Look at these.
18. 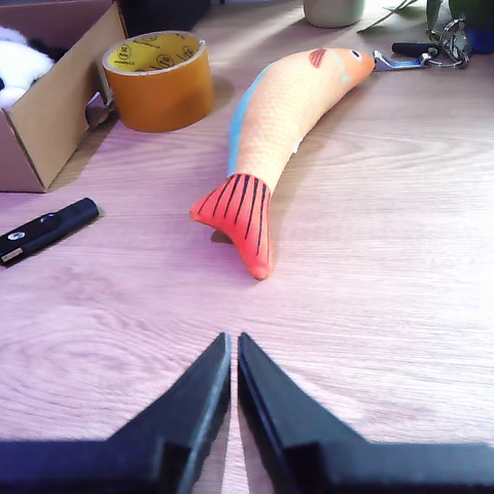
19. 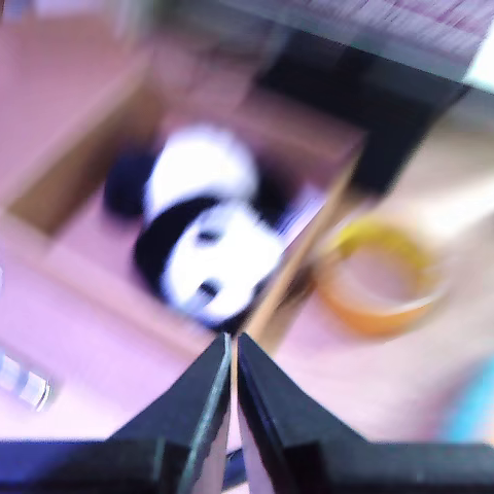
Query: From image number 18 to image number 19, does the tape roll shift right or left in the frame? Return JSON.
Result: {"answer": "right"}
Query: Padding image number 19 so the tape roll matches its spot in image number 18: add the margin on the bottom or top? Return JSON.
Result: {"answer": "bottom"}
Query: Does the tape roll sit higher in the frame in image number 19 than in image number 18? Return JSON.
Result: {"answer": "no"}
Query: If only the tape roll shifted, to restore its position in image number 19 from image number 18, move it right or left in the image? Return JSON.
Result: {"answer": "right"}
